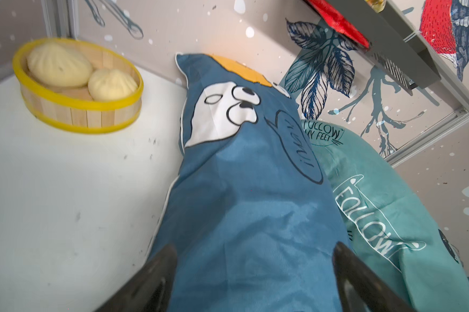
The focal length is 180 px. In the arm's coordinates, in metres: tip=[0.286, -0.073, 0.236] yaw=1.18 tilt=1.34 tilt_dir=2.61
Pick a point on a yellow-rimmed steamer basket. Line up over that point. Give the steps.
Yellow-rimmed steamer basket: pixel (65, 107)
Where the gripper would land: below the picture
Error right in the picture ≈ -0.221 m
Error up in the picture ≈ 0.200 m
Picture right, in the arm's axes = (cos(yaw), sin(yaw)) = (cos(1.18), sin(1.18)) = (0.381, 0.925)
Picture up, in the arm's axes = (-sin(yaw), cos(yaw)) = (-0.925, 0.381)
Move = error right × picture right + error up × picture up = -0.221 × (0.381, 0.925) + 0.200 × (-0.925, 0.381) = (-0.269, -0.128) m
Target = tip + move = (0.286, -0.073) + (-0.269, -0.128) = (0.017, -0.201) m
Length of the move = √((-0.269)² + (-0.128)²) = 0.298 m
Lined up before moving (within 0.02 m)? 0.298 ≥ 0.02, so no
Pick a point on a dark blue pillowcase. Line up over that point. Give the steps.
Dark blue pillowcase: pixel (253, 225)
Where the gripper would land: below the picture
Error right in the picture ≈ 0.044 m
Error up in the picture ≈ 0.055 m
Picture right, in the arm's axes = (cos(yaw), sin(yaw)) = (cos(1.18), sin(1.18)) = (0.381, 0.925)
Picture up, in the arm's axes = (-sin(yaw), cos(yaw)) = (-0.925, 0.381)
Move = error right × picture right + error up × picture up = 0.044 × (0.381, 0.925) + 0.055 × (-0.925, 0.381) = (-0.034, 0.062) m
Target = tip + move = (0.286, -0.073) + (-0.034, 0.062) = (0.252, -0.011) m
Length of the move = √((-0.034)² + 0.062²) = 0.071 m
Lined up before moving (within 0.02 m)? 0.071 ≥ 0.02, so no
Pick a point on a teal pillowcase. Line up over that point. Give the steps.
Teal pillowcase: pixel (401, 244)
Where the gripper would land: below the picture
Error right in the picture ≈ 0.400 m
Error up in the picture ≈ 0.111 m
Picture right, in the arm's axes = (cos(yaw), sin(yaw)) = (cos(1.18), sin(1.18)) = (0.381, 0.925)
Picture up, in the arm's axes = (-sin(yaw), cos(yaw)) = (-0.925, 0.381)
Move = error right × picture right + error up × picture up = 0.400 × (0.381, 0.925) + 0.111 × (-0.925, 0.381) = (0.050, 0.412) m
Target = tip + move = (0.286, -0.073) + (0.050, 0.412) = (0.336, 0.339) m
Length of the move = √(0.050² + 0.412²) = 0.415 m
Lined up before moving (within 0.02 m)? 0.415 ≥ 0.02, so no
